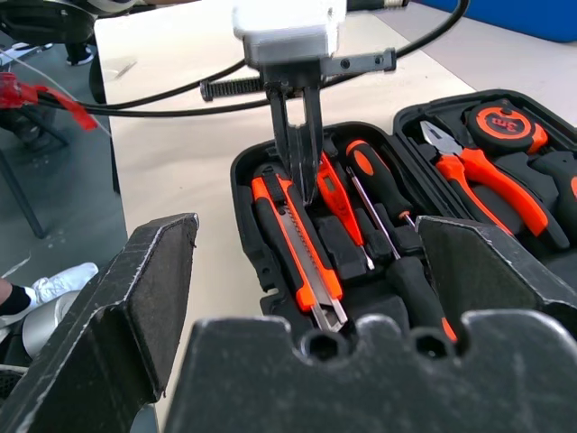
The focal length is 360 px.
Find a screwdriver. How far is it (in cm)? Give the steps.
Location: (365, 161)
Edge pixels: (371, 192), (392, 176)
Size in pixels = sqrt((392 - 371)**2 + (192 - 176)**2) = 26 px
Real size ~ 2.1 cm
Depth = focal length * real size / size in pixels = 360 * 2.1 / 26 = 29.1 cm
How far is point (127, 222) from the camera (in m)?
0.306
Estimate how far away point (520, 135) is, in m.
0.299
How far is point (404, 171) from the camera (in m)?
0.288
